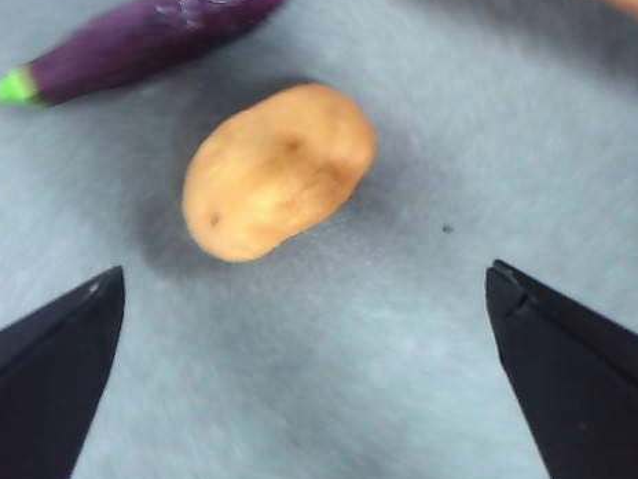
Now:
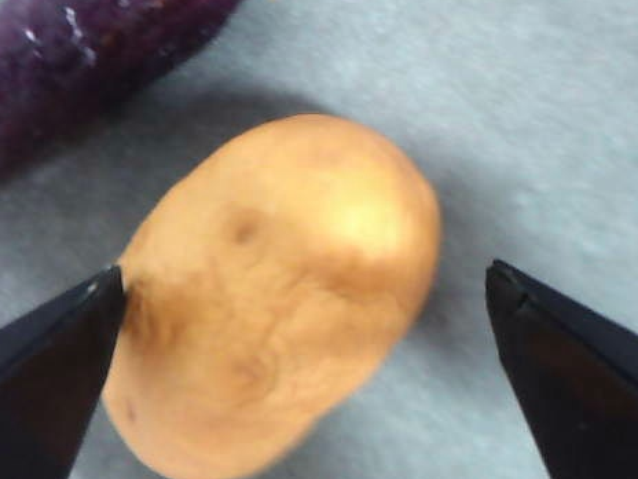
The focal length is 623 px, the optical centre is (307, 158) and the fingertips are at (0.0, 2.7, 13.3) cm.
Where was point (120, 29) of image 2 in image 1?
[209, 13]
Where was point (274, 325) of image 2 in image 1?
[304, 188]
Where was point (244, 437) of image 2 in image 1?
[271, 237]
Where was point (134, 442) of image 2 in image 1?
[205, 236]
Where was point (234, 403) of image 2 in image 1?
[277, 221]
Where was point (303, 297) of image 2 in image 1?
[320, 178]
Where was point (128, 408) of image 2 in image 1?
[213, 218]
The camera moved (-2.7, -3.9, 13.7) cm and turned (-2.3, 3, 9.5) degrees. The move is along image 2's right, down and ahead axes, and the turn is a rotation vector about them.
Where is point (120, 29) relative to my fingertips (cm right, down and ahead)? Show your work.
Same point in image 1: (209, 13)
Lens distortion: small
Corrected for the turn = (209, 13) rotated by (2.3, -3, -9.5) degrees = (149, 6)
Disparity in x = 149 - 120 = 29 px
Pixels from centre = 149 - 307 = -158 px
Depth = (focal length · move right - pixels from centre · move ahead) / disparity = (623 · (-2.7) - (-158) · 13.7) / 29 = (-1682.1 - (-2164.6)) / 29 = 482.5 / 29 = 16.6 cm
Right of the camera = (x - centre x) · depth / focal length = (120 - 307) · 16.6 / 623 = -5.0 cm
Down from the camera = (y - centre y) · depth / focal length = (29 - 158) · 16.6 / 623 = -3.4 cm
Offset = (right, down, depth) - fingertips = (-5.0, -3.4, 16.6) - (0.0, 2.7, 13.3) = (-5.0, -6.1, 3.3) cm
Would the fingertips close on that exact spot? no
